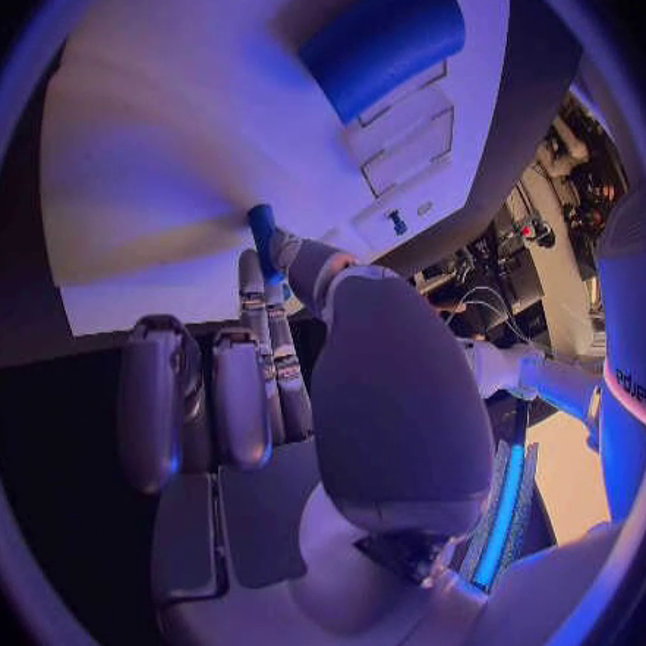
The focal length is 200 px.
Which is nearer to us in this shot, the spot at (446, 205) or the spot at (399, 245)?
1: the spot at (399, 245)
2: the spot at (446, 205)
2: the spot at (446, 205)
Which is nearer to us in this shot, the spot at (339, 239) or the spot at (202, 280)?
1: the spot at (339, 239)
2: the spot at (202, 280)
2: the spot at (202, 280)
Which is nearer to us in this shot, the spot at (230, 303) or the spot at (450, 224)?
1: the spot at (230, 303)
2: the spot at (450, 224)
1: the spot at (230, 303)
